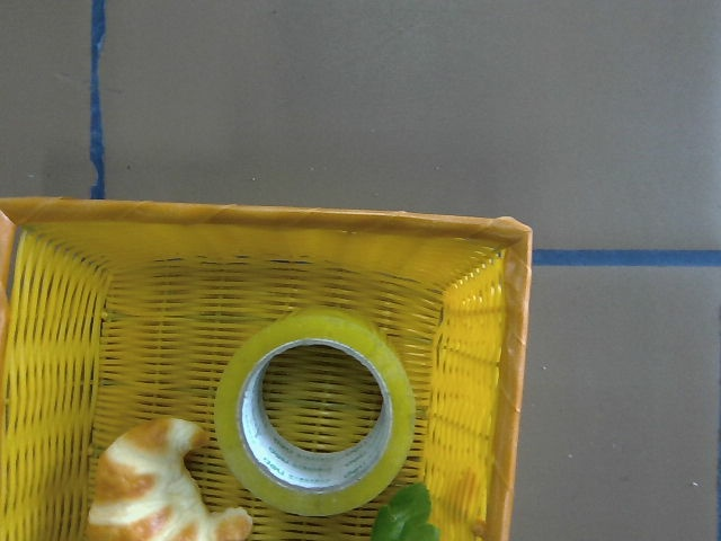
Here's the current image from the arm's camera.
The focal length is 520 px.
Pixel [686, 507] and pixel [291, 234]: which of them is farther from the lens?
pixel [686, 507]
Tell me the distance between the camera and pixel [621, 277]. Report lengths in centimeters. Number only.
32.6
From this vantage point, how far off is pixel [306, 33]? Report lengths in centimeters. Number only.
33.5
Is pixel [684, 451] out past 10 cm from the camera? (Y/N)
Y
Looking at this photo, what's the depth of pixel [222, 364]? Report lengths in centimeters. Number only.
33.3
